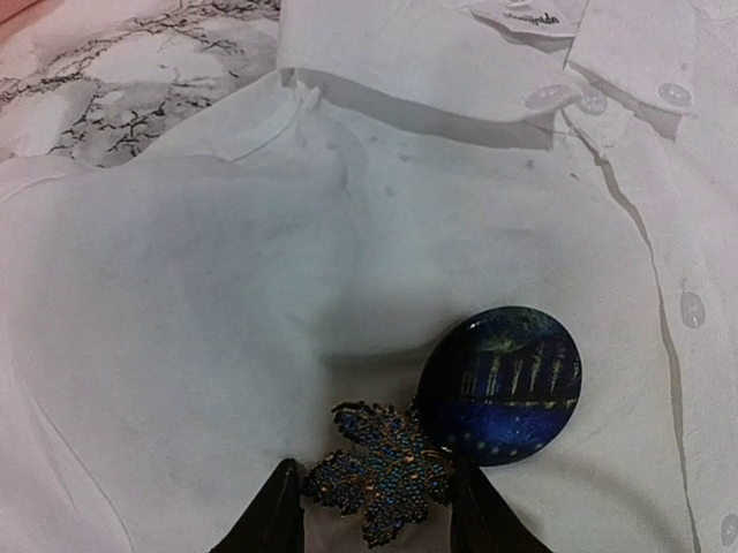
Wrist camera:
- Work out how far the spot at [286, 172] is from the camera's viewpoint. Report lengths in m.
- Approx. 0.105 metres
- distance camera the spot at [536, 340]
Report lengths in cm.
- Approx. 8.6 centimetres
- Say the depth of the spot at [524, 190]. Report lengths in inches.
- Approx. 3.9 inches
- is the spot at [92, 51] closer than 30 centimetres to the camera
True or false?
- True
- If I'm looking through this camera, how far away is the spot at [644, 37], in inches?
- Approx. 4.3 inches
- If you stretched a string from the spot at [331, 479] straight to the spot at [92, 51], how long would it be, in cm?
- Approx. 19.4 centimetres
